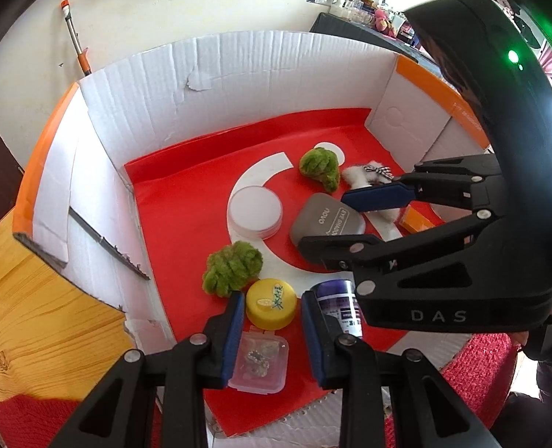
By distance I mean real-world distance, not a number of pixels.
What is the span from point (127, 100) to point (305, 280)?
0.17m

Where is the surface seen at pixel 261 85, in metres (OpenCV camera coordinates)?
(-0.011, -0.109, 0.152)

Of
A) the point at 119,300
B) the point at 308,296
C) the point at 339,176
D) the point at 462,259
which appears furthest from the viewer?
the point at 339,176

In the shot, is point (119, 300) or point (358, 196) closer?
point (119, 300)

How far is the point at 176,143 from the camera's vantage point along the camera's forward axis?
0.512ft

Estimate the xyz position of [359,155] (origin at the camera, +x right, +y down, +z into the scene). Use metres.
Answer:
(0.086, -0.072, 0.214)

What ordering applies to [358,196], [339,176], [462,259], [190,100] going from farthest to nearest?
[339,176] → [358,196] → [190,100] → [462,259]

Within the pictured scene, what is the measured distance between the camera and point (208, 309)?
0.13 meters

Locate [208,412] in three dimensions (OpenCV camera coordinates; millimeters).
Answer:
(-40, 111, 94)

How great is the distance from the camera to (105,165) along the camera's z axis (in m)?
0.11

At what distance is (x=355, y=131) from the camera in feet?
0.76

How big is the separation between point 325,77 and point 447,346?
0.23m

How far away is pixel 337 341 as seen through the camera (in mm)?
69

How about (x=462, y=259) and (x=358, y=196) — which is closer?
(x=462, y=259)

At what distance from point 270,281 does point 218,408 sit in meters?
0.09

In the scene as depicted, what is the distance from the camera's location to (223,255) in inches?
5.02

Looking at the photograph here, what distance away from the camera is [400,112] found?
0.20 m

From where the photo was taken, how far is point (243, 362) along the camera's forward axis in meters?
0.10

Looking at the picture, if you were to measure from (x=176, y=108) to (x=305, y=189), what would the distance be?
120mm

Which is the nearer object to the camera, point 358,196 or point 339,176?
point 358,196

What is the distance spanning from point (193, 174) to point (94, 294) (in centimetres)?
13.2

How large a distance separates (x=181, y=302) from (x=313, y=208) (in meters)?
0.11

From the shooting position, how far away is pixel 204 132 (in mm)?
163
